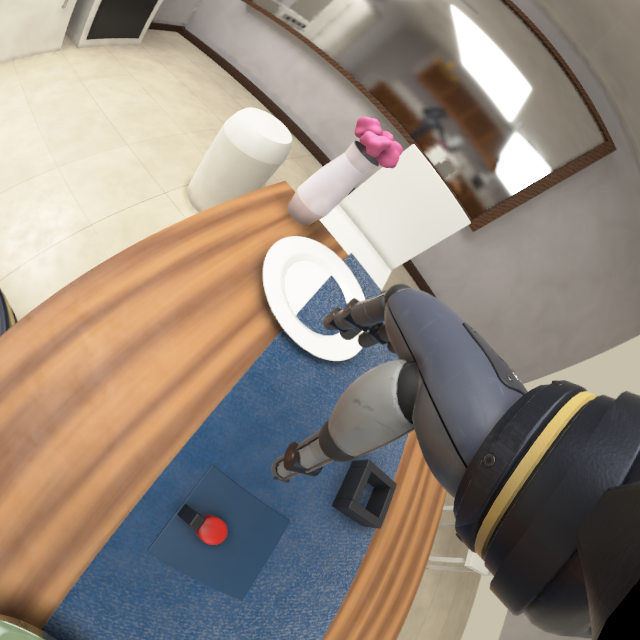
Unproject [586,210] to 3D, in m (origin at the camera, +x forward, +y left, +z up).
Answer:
(1.641, -2.447, 1.005)

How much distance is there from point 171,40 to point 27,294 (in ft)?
11.044

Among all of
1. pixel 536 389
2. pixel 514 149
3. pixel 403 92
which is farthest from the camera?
pixel 403 92

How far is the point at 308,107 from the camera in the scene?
2273mm

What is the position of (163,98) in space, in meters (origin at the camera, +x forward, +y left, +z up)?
(1.427, 1.166, 1.651)

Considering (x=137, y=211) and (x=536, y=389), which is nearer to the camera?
(x=536, y=389)

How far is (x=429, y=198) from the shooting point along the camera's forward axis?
111.1 cm

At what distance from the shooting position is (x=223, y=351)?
0.373 m

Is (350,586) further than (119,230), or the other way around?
(119,230)

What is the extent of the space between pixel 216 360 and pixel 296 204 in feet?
1.227

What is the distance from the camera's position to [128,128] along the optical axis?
1.160m

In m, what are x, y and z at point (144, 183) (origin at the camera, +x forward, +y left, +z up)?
(1.151, 0.906, 0.704)

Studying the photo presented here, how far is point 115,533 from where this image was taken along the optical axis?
182mm

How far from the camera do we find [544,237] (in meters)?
2.009

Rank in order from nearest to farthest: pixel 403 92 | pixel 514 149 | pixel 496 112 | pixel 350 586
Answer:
pixel 350 586, pixel 496 112, pixel 514 149, pixel 403 92

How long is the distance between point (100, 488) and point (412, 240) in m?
1.374

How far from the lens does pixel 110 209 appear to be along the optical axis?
0.986 meters

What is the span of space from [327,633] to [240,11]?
168.93 inches

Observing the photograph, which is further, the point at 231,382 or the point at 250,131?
the point at 250,131

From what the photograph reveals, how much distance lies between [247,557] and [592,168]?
3.199m

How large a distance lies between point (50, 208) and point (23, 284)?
15.09 inches

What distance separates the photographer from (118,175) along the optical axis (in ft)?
3.456

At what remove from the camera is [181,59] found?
1.750 meters
